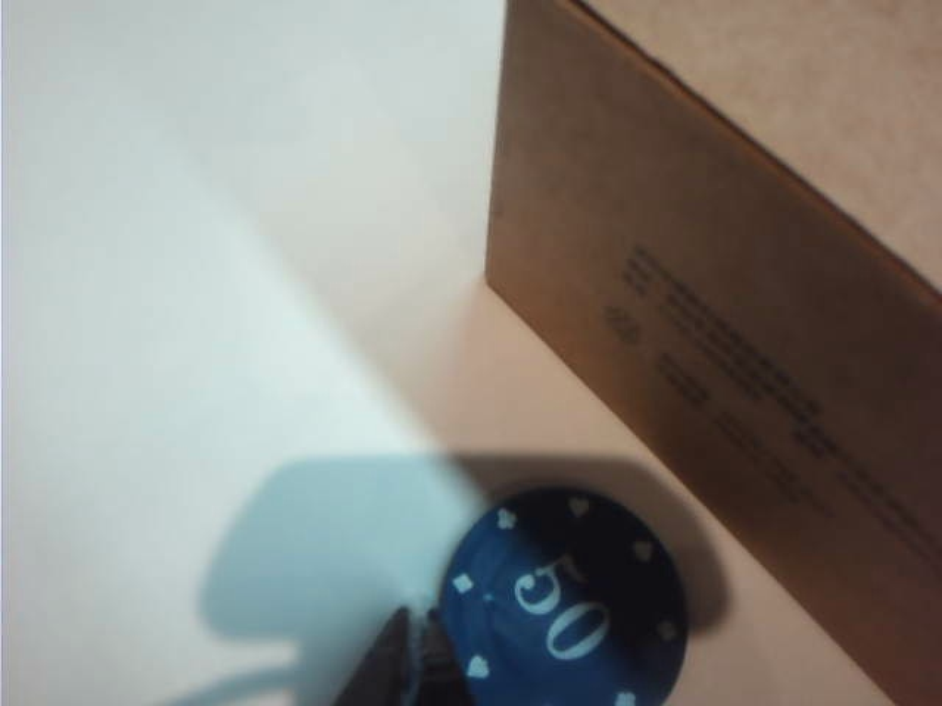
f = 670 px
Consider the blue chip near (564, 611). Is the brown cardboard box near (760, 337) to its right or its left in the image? Right.
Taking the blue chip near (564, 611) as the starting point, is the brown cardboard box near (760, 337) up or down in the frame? Up.
